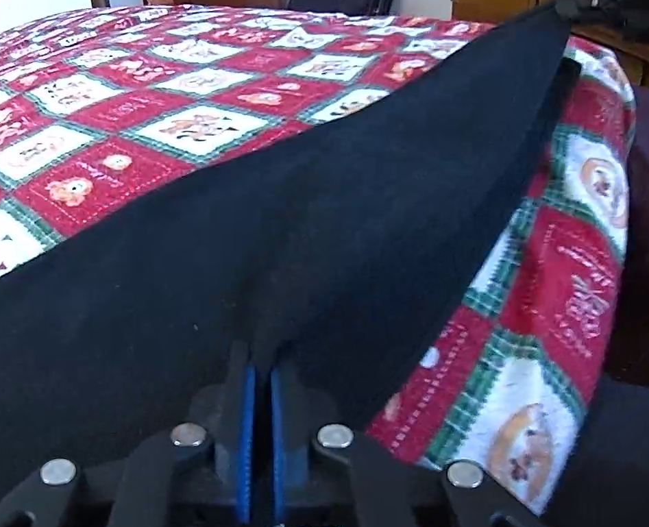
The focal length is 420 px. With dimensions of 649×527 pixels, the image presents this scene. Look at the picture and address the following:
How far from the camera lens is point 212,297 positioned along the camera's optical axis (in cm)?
16.1

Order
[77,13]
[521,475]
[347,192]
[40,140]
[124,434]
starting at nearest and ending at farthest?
[124,434] → [521,475] → [347,192] → [40,140] → [77,13]

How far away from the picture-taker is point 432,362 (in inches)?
6.92

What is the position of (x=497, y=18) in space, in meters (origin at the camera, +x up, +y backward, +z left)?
(0.866, -1.249, -0.664)

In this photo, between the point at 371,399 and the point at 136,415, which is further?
the point at 371,399

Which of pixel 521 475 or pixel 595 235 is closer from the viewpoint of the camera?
pixel 521 475

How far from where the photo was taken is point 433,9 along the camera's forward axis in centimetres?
184.7

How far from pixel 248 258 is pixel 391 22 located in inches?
23.73

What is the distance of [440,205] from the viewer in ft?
0.69

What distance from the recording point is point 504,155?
0.783 ft

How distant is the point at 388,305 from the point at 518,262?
0.09 metres

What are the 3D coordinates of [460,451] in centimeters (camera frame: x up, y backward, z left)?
(-7.5, -15.1, -5.7)

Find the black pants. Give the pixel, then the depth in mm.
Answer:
[207, 246], 179 mm

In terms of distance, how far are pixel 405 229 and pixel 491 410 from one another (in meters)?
0.09

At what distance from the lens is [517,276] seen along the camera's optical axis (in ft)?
0.68

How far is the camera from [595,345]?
189 millimetres

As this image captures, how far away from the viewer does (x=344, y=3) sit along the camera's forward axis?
188.5cm

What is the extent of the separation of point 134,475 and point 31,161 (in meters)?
0.30
